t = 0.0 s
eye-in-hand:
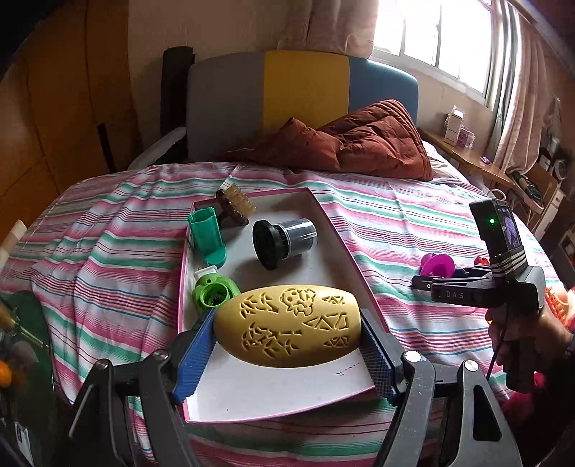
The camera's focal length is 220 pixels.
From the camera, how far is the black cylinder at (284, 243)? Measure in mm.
240 millimeters
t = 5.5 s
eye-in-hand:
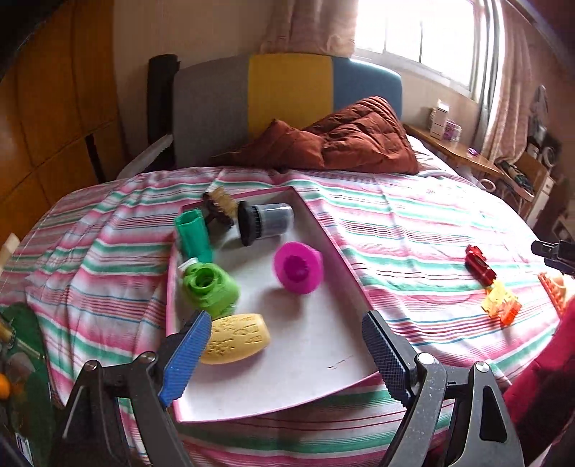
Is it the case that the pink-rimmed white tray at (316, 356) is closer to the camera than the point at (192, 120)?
yes
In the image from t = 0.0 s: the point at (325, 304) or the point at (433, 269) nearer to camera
the point at (325, 304)
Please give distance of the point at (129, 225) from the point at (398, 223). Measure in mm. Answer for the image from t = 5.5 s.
486 millimeters
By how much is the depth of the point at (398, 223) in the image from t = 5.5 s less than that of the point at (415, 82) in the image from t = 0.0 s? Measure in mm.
359 millimeters
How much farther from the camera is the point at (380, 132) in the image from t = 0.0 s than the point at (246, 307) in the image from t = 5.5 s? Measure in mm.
292 millimeters
